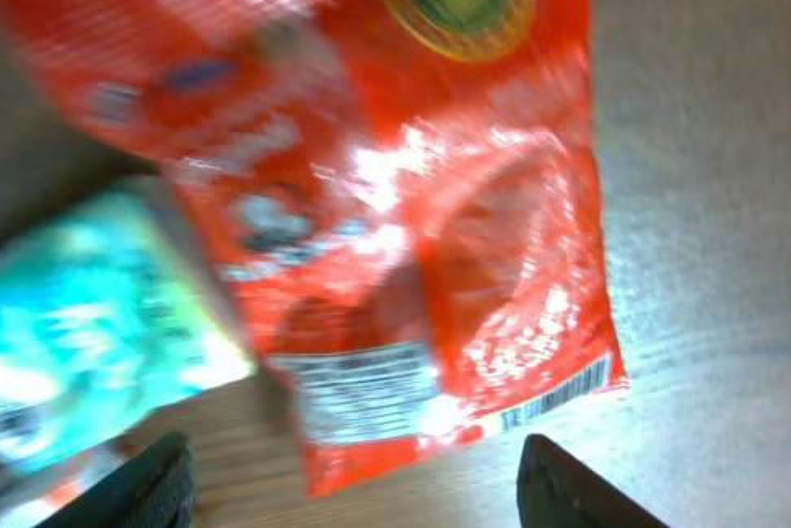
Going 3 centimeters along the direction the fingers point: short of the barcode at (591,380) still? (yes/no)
Yes
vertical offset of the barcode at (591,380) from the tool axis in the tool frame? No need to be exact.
Down by 2 centimeters
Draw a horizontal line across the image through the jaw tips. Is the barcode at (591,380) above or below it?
Above
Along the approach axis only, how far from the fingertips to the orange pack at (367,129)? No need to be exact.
Around 3 centimeters
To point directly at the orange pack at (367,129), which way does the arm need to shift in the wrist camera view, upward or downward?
Up
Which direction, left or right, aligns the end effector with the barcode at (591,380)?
Right
